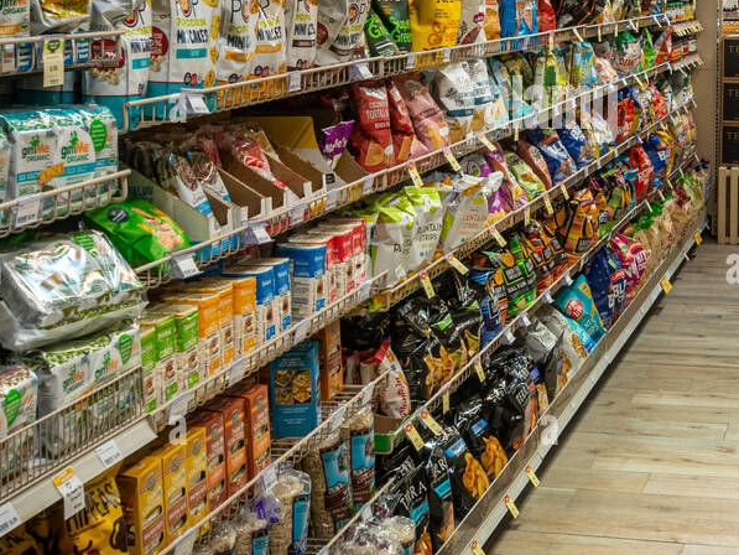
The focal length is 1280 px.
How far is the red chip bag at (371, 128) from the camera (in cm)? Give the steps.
Edges: (366, 83), (374, 172)
Physical size ≈ 24.8 cm
Apparent size = √((374 − 366)² + (172 − 83)²) = 89 px
Depth = focal length × physical size ÷ apparent size = 1280 × 24.8 ÷ 89 = 356.7 cm
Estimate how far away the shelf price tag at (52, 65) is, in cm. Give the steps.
Edges: (53, 37), (53, 87)
Physical size ≈ 8.1 cm
Apparent size = 87 − 37 = 50 px
Depth = focal length × physical size ÷ apparent size = 1280 × 8.1 ÷ 50 = 207.4 cm
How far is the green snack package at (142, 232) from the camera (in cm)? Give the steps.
Edges: (84, 215), (188, 243)
Physical size ≈ 19.9 cm
Apparent size = √((188 − 84)² + (243 − 215)²) = 108 px
Depth = focal length × physical size ÷ apparent size = 1280 × 19.9 ÷ 108 = 235.9 cm
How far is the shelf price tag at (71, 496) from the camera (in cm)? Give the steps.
Edges: (64, 469), (76, 514)
Physical size ≈ 7.4 cm
Apparent size = √((76 − 64)² + (514 − 469)²) = 47 px
Depth = focal length × physical size ÷ apparent size = 1280 × 7.4 ÷ 47 = 201.5 cm
